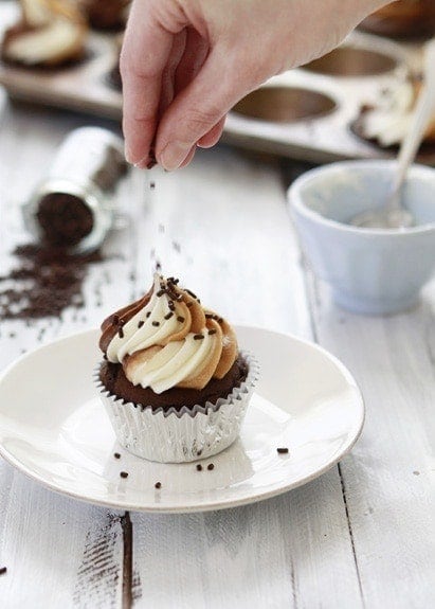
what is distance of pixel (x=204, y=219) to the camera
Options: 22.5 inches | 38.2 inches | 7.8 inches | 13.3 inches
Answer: 38.2 inches
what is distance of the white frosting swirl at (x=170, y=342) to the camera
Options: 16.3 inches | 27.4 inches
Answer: 27.4 inches
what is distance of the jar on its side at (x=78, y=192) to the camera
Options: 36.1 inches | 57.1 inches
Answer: 36.1 inches
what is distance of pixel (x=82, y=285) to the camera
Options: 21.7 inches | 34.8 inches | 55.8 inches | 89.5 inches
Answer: 34.8 inches
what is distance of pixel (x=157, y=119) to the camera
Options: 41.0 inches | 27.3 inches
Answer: 27.3 inches
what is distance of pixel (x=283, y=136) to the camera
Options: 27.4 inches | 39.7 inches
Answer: 39.7 inches
